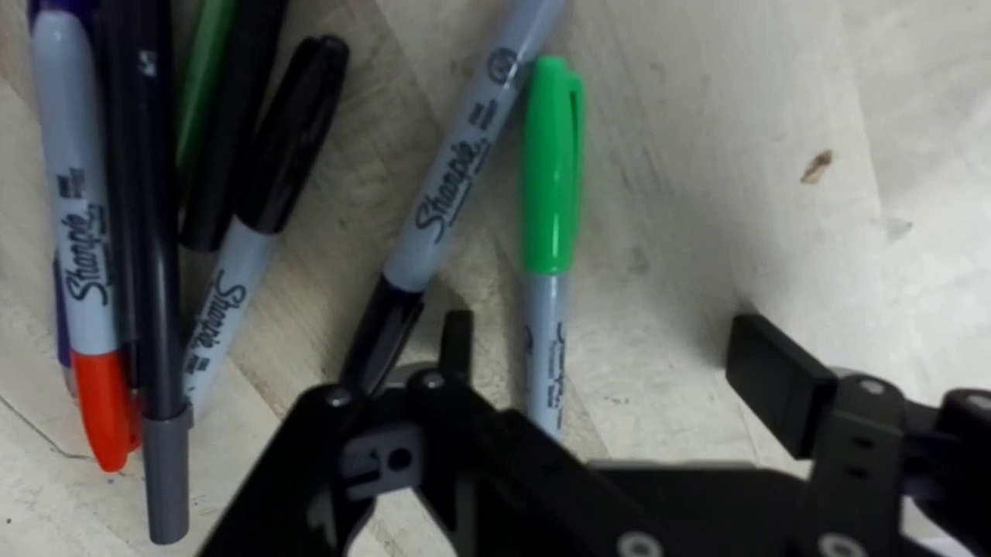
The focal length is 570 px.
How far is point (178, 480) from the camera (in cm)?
17.1
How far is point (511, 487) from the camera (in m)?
0.083
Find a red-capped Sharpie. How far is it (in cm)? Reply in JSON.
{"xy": [77, 233], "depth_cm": 13.7}
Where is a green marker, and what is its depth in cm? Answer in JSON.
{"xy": [551, 169], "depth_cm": 13.0}
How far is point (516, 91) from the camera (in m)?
0.127
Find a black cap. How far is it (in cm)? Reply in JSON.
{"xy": [386, 333], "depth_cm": 15.4}
